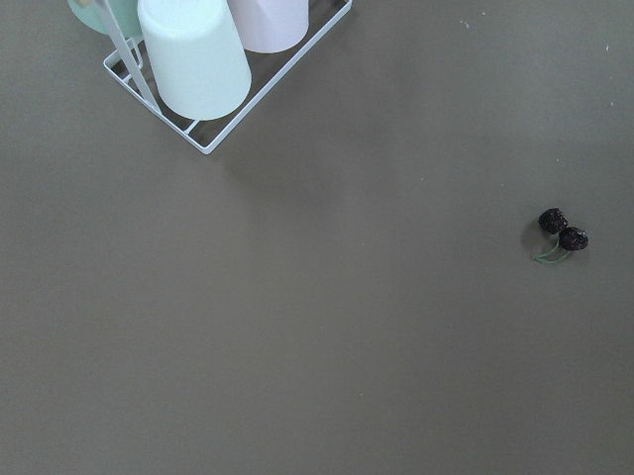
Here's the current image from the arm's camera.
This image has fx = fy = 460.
What's the distance from my viewpoint to the surface at <72, 380>? Use centimetres. Answer: roughly 39.7 cm
What's the z-distance of the surface at <541, 363> from the camera? Use centimetres. Answer: roughly 43.9 cm
How far is the surface at <72, 380> away from the surface at <79, 146>? Use centimetres. Answer: roughly 21.4 cm
Find the distance between the surface at <213, 440> and the camera. Use centimetres. Answer: roughly 39.8 cm
Range to the surface at <114, 427>? Use centimetres. Answer: roughly 39.3 cm
Where along the depth axis is the surface at <155, 321>, counting from the camera? Use centimetres. Answer: roughly 41.2 cm
From this vantage point, how far off is the surface at <79, 146>? Use centimetres. Answer: roughly 43.6 cm
How far from the camera would you say the surface at <22, 52> is? Use centimetres. Answer: roughly 44.7 cm
